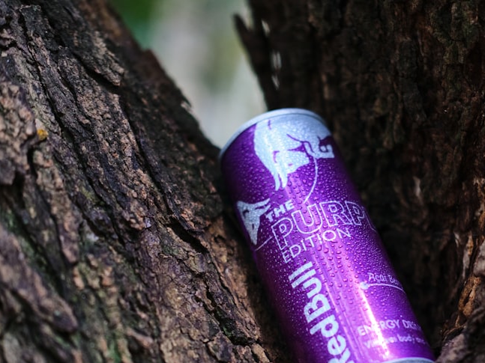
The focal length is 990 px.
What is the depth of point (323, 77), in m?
0.54
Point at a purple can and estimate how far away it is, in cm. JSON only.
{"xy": [321, 257], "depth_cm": 44.3}
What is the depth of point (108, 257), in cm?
40.7
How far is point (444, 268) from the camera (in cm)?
48.5
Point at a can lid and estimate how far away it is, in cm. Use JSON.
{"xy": [266, 117], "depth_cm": 47.8}
